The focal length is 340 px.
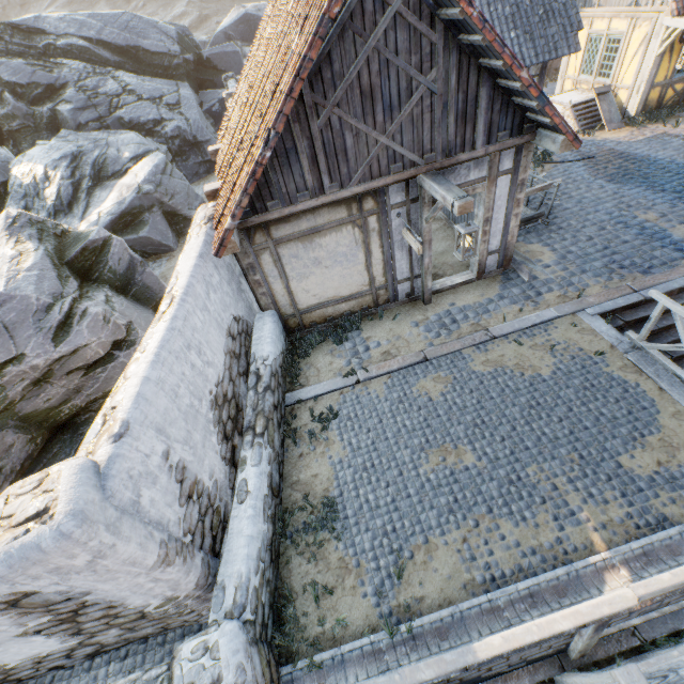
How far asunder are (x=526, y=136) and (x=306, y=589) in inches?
310

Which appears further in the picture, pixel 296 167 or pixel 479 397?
pixel 479 397

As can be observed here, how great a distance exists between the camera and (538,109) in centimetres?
505

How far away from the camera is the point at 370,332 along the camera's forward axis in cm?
773

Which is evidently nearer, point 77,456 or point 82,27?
point 77,456

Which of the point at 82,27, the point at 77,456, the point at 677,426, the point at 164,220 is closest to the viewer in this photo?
the point at 77,456

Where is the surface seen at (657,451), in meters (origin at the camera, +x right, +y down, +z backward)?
(4.59, 1.59, -4.97)

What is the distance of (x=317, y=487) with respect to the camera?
5.55 m

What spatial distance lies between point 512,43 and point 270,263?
30.7ft

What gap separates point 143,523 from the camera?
10.4 feet

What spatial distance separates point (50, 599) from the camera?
114 inches

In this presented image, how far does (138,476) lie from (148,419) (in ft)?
1.82

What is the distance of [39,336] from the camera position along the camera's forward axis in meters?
5.96

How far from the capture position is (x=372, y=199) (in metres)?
6.28

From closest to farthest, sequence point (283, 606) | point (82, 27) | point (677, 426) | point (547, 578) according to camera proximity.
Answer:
1. point (547, 578)
2. point (283, 606)
3. point (677, 426)
4. point (82, 27)

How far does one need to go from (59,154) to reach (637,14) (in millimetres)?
20696

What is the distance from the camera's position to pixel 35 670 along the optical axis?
14.0 feet

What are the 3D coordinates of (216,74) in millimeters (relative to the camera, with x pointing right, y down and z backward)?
(-7424, -15827, -20219)

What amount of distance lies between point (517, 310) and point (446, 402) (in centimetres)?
285

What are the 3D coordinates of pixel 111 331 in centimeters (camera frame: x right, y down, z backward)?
(-450, -20, -668)

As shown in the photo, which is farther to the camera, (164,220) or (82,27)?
(82,27)

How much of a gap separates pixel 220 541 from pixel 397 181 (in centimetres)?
606

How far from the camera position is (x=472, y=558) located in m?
4.52
